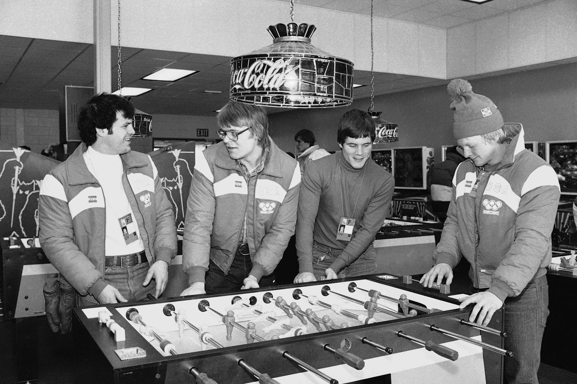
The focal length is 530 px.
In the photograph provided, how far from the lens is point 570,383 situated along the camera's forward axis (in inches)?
139

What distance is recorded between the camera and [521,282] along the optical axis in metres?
2.07

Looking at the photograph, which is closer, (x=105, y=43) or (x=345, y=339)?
(x=345, y=339)

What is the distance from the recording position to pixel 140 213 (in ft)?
8.82

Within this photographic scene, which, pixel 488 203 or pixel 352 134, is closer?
pixel 488 203

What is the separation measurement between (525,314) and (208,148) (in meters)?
1.66

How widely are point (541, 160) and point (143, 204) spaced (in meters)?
1.89

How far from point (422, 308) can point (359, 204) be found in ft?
3.81

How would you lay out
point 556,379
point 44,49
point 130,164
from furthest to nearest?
point 44,49 → point 556,379 → point 130,164

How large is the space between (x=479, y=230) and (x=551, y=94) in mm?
5610

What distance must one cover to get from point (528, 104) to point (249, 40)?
3.96m

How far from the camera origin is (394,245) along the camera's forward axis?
463cm

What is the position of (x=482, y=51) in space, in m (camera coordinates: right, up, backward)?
(2.72, 1.98, -7.46)

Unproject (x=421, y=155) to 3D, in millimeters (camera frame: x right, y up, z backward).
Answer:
(2222, 617, -8883)

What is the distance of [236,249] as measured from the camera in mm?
2664

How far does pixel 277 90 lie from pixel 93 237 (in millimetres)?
1355

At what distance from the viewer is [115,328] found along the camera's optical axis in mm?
1658

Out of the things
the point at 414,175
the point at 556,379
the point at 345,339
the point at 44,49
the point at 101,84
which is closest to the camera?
the point at 345,339

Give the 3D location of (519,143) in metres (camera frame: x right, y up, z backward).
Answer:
(1.01, 0.21, -2.33)

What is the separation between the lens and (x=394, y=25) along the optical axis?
757 centimetres

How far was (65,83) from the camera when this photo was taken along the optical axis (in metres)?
8.25

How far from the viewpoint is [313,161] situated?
3275 mm

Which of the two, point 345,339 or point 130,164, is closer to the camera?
point 345,339
